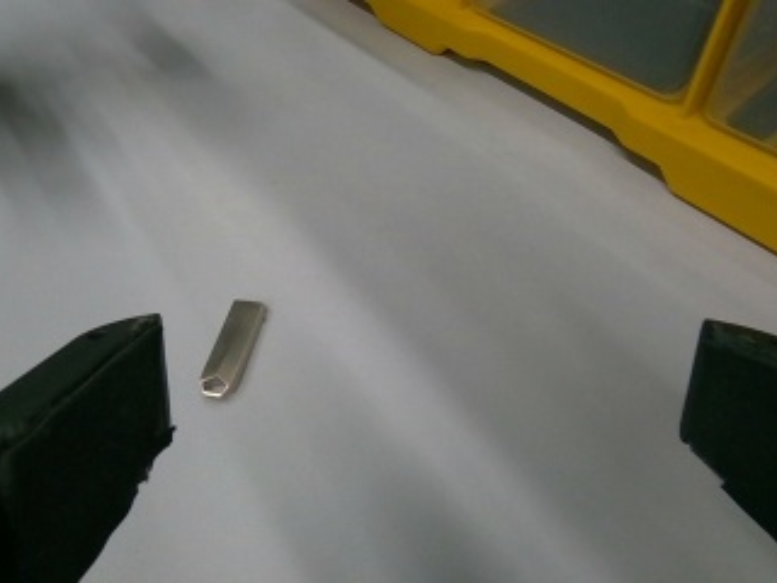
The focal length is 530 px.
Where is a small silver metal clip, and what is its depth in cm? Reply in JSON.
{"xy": [241, 331], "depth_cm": 18.7}
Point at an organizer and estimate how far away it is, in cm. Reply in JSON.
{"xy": [734, 86], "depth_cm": 17.7}
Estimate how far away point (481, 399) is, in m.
0.164
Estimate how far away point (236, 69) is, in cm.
29.7
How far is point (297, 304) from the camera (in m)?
0.195
